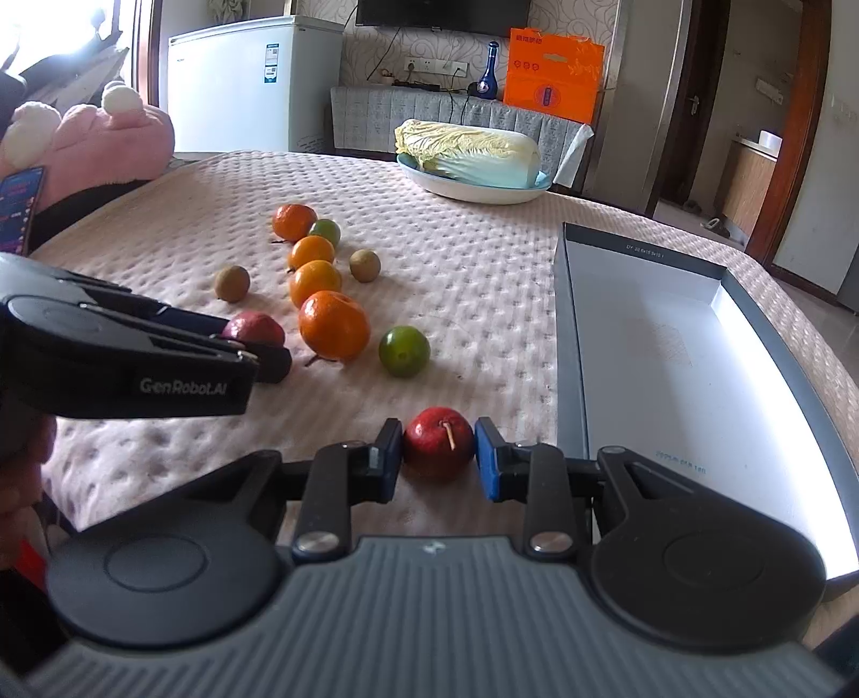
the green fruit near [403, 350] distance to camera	0.198 m
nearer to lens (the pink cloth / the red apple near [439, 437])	the red apple
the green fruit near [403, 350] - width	0.026 m
